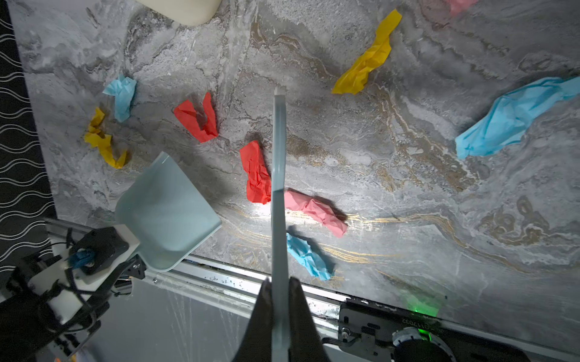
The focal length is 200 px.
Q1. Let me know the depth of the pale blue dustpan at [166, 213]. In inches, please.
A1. Somewhere near 12 in.

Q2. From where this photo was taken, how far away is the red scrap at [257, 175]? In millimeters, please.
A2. Somewhere near 298 mm.

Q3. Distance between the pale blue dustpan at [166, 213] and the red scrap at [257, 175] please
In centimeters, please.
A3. Just about 14 cm.

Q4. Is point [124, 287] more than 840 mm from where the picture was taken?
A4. No

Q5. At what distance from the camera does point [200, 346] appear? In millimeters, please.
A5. Its depth is about 422 mm.

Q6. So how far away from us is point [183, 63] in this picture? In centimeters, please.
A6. 32 cm.

